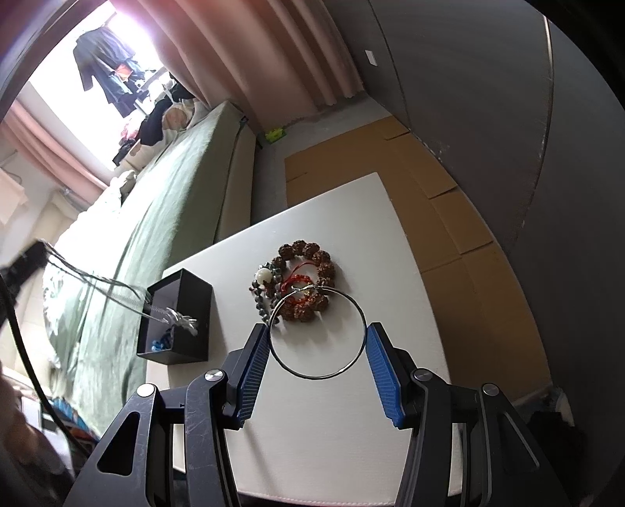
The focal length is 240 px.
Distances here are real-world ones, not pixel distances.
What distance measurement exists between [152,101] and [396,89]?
7.482 ft

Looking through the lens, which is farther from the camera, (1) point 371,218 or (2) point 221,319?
(2) point 221,319

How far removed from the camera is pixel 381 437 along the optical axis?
0.506ft

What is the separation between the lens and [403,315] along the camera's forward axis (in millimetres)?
196

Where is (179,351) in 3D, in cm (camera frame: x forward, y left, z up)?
(23.4, 15.7, -9.5)

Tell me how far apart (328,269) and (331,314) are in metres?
0.045

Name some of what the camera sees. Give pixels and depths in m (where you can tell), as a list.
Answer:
- open black box [195, 304]: 0.286 m
- thin metal ring [320, 374]
- green-covered bed [176, 203]: 0.588 m
- necklace [180, 319]
- table [352, 410]: 0.177 m

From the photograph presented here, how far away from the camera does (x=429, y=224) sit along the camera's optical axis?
0.699 meters

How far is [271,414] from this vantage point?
20.3 cm

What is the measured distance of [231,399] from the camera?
70 millimetres

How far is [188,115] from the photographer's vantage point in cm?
122.0

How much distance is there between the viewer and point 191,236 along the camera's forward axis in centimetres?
57.2

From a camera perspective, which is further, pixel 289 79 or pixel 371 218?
pixel 289 79

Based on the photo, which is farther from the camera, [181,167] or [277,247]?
[181,167]

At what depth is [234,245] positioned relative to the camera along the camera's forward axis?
1.145 ft

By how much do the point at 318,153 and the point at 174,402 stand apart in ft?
4.150

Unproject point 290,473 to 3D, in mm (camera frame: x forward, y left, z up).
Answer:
(163, 23, -191)

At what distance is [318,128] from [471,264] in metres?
1.173
